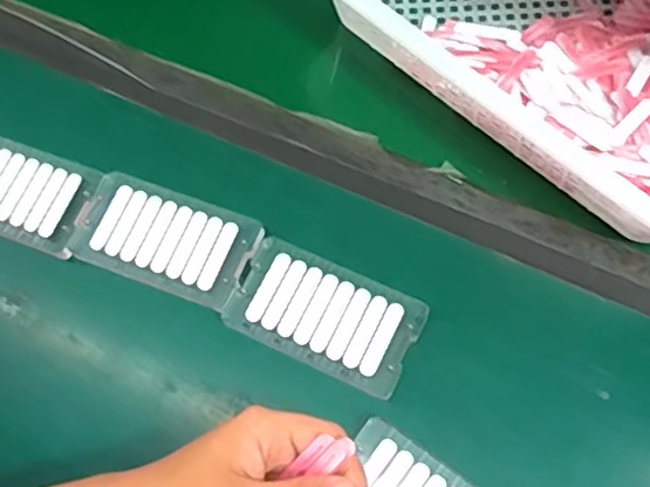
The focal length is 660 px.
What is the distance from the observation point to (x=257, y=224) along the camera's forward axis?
1.531 ft

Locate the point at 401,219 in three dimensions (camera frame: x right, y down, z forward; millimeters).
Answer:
(50, -14, 440)

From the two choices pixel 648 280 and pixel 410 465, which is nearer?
pixel 410 465

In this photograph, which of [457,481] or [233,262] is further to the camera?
[233,262]

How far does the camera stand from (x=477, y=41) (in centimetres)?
53.1

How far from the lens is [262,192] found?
478 millimetres

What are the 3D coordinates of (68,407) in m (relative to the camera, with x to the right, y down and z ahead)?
(-0.171, 0.111, 0.432)

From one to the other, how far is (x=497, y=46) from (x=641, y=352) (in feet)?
0.839

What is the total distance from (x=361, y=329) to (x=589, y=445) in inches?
6.45

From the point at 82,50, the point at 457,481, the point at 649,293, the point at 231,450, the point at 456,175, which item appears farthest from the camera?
the point at 82,50

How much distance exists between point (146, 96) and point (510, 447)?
1.234ft

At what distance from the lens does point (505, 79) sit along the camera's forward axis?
1.637 ft

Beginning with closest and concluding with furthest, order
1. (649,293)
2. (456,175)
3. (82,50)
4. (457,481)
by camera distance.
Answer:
(457,481) < (649,293) < (456,175) < (82,50)

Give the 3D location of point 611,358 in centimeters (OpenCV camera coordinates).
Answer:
(18.2, 7.4, 41.4)

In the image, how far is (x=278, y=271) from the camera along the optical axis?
17.62 inches

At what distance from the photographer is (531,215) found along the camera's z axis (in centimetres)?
46.9

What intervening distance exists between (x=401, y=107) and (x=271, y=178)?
13.3 cm

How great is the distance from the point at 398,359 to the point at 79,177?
265mm

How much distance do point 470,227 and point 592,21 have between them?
0.204m

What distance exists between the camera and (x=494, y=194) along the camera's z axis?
47.8cm

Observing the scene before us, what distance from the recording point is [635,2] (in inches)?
21.08

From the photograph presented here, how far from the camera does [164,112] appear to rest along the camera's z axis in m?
0.536
